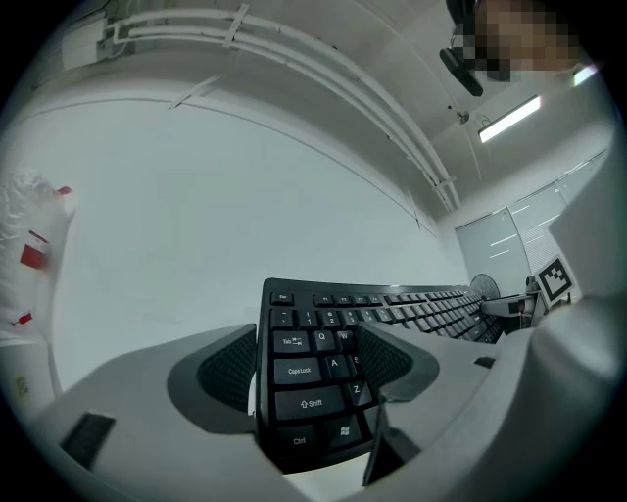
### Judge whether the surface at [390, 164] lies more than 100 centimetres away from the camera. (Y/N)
Y.

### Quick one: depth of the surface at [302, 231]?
About 65.5 centimetres.

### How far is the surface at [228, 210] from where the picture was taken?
About 50.4 centimetres.

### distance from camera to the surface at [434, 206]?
About 270.1 centimetres.

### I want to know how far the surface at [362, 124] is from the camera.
About 169.0 centimetres.

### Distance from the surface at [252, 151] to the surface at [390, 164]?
About 227.6 centimetres.

